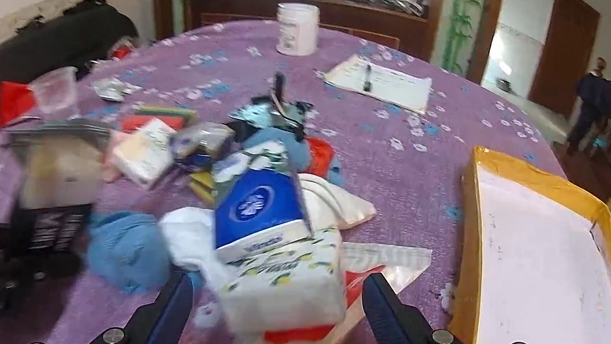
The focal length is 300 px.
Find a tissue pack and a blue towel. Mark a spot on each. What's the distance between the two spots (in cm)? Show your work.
Tissue pack: pixel (257, 200), depth ~ 16.4 cm
Blue towel: pixel (126, 250), depth ~ 15.2 cm
Difference across the image ~ 8.0 cm
Depth difference = 16.4 - 15.2 = 1.2 cm
Straight-line distance = sqrt(difference across the image**2 + depth difference**2) = sqrt(8.0**2 + 1.2**2) = 8.1 cm
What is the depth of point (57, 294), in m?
0.161
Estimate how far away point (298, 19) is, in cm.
51.7
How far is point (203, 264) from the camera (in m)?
0.172
